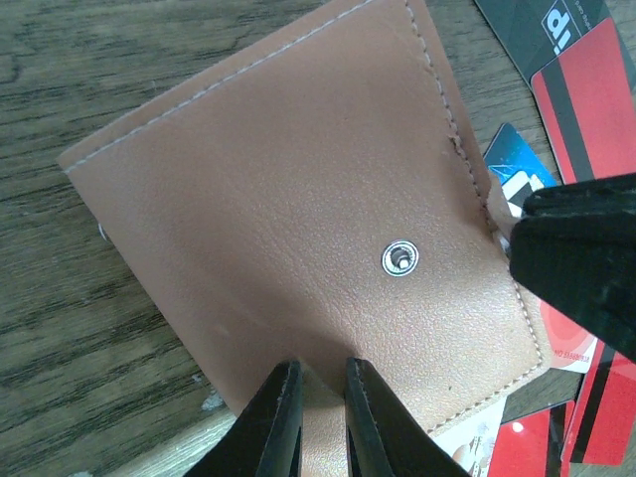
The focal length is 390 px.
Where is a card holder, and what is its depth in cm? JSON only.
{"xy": [254, 194], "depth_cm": 7.8}
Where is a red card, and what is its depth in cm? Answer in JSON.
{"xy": [529, 446], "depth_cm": 15.9}
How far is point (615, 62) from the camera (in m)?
0.157
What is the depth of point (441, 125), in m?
0.083
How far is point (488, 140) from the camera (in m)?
0.132
